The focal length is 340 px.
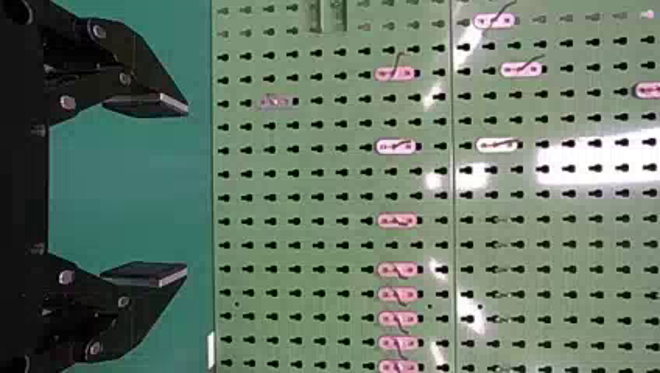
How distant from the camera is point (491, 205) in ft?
2.160

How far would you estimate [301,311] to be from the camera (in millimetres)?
683

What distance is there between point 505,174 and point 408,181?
0.188 m

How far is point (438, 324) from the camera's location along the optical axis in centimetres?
66.5

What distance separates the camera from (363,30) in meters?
0.684

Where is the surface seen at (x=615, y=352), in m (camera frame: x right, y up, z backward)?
(0.549, -0.313, -0.639)

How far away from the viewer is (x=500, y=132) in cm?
65.9

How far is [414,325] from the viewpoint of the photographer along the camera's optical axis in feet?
2.194

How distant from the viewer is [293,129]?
690mm

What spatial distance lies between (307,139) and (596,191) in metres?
0.585

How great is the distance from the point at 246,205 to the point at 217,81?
270 mm

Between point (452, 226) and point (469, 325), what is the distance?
0.200 m

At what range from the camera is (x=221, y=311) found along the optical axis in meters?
0.695

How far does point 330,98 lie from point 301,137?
0.327ft

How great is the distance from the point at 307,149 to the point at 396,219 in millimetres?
228

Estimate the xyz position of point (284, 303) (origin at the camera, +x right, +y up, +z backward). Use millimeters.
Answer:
(-92, -236, -687)

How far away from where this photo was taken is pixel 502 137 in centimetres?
65.8

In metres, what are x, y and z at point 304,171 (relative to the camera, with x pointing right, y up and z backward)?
(-0.051, 0.035, -0.688)
